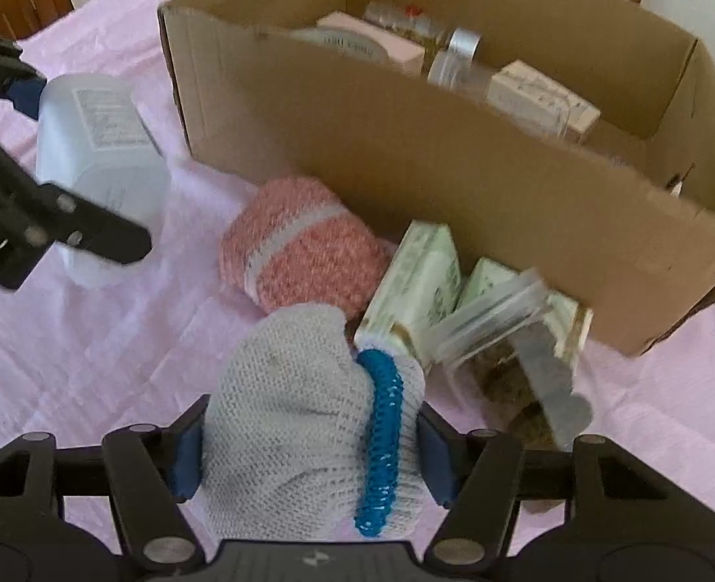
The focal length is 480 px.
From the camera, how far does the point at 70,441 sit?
184 millimetres

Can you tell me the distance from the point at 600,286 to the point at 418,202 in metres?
0.09

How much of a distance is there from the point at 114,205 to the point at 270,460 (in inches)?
4.06

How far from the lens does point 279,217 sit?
0.22 metres

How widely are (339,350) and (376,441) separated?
0.077ft

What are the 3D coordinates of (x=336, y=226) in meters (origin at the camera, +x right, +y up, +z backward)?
(-0.009, 0.029, -0.216)

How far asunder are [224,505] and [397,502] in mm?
42

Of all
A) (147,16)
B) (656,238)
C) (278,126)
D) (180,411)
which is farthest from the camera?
(147,16)

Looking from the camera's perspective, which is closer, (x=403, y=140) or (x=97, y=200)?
(x=97, y=200)

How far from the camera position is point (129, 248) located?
0.504 ft

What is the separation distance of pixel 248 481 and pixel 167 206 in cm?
19.8

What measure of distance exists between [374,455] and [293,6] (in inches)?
12.08

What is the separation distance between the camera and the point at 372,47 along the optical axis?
0.953 ft

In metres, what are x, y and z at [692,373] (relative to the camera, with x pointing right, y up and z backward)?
(0.192, -0.045, -0.228)

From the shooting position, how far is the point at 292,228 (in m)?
0.21

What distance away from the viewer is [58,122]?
15.0 centimetres

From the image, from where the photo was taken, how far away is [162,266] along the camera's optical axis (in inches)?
9.38

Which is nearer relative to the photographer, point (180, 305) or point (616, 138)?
point (180, 305)

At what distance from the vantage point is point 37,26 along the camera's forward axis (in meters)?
0.55

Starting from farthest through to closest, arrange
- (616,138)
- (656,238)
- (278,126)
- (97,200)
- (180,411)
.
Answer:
(616,138) > (278,126) > (180,411) > (656,238) > (97,200)

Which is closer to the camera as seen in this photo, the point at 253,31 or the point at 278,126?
the point at 253,31

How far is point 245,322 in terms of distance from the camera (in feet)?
0.74

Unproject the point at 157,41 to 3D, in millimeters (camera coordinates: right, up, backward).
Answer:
(-167, 216, -356)
